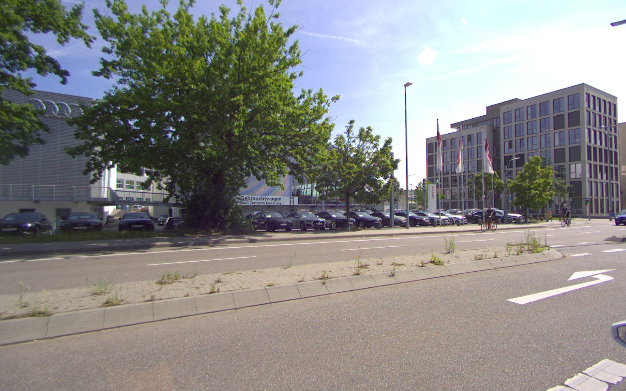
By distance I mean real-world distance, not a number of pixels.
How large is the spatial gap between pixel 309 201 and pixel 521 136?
204 ft

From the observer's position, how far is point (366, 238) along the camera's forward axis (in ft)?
48.6

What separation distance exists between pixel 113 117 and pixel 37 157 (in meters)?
20.4

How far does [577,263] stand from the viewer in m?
7.73

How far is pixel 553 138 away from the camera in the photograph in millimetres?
70514

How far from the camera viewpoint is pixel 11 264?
791cm

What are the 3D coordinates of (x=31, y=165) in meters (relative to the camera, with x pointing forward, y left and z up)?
(27.90, 24.71, 2.72)

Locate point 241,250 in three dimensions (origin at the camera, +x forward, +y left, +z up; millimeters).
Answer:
(10433, 2404, -1629)

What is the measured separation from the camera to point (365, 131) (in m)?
22.9

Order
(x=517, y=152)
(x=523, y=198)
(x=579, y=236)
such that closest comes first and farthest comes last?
(x=579, y=236) < (x=523, y=198) < (x=517, y=152)

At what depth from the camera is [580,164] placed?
65.8 meters

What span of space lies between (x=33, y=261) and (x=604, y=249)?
16778 millimetres

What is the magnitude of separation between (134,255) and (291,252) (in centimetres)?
459

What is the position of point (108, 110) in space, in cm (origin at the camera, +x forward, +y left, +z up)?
(1508, 975, 393)

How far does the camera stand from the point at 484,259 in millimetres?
7396

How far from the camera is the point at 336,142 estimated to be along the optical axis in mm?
21081

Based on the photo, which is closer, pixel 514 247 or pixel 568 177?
pixel 514 247

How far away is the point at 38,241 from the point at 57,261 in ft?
17.8

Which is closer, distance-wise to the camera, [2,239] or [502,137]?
[2,239]

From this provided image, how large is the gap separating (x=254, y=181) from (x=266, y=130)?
1897cm

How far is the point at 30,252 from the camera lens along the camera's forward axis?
1058cm

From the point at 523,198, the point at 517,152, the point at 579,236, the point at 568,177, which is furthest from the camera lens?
the point at 517,152

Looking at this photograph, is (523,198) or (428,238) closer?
(428,238)
